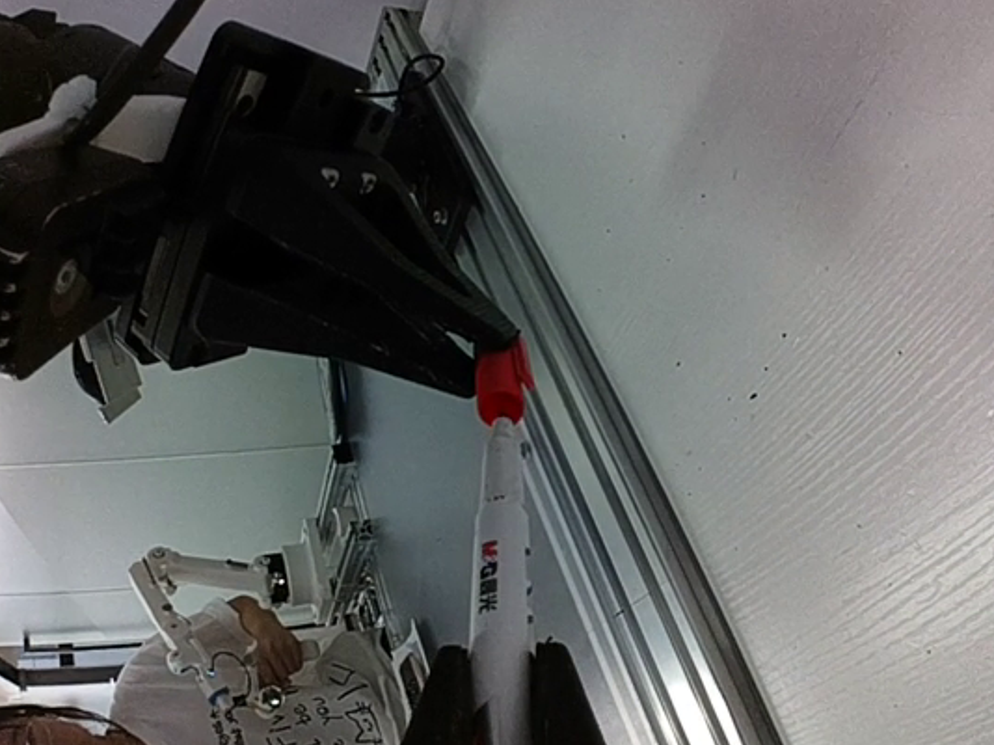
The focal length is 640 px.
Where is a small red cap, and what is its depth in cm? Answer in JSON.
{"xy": [505, 371], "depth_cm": 15.7}
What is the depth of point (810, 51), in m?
0.215
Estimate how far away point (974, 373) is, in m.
0.168
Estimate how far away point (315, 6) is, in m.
0.563
